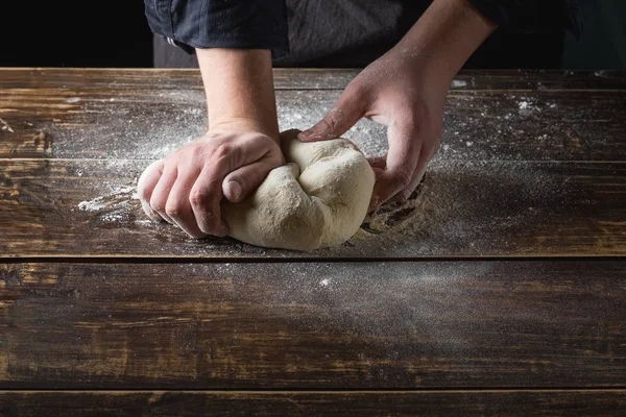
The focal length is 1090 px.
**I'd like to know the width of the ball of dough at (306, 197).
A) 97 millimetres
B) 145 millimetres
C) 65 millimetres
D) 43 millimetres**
B)

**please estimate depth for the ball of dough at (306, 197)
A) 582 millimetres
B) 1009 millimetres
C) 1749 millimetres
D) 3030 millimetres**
B)

